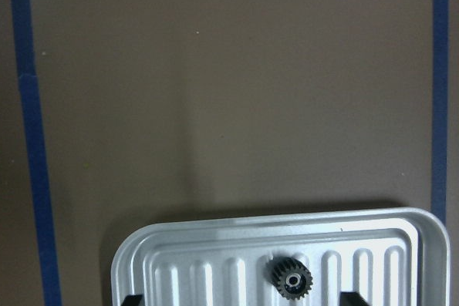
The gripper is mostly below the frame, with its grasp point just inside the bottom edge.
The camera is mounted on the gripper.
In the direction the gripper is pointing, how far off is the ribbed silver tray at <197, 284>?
2.1 inches

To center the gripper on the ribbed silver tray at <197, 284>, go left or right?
left

